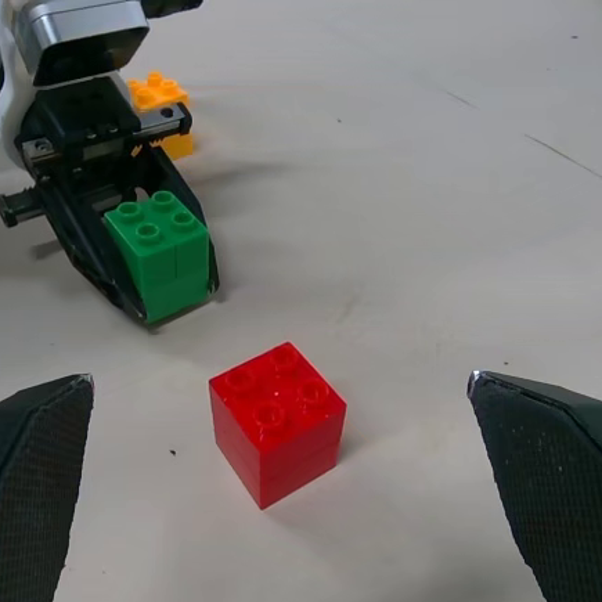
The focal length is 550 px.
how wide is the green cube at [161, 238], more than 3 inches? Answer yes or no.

no

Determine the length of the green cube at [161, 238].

1.8 inches

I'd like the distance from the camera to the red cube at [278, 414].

6.0 inches

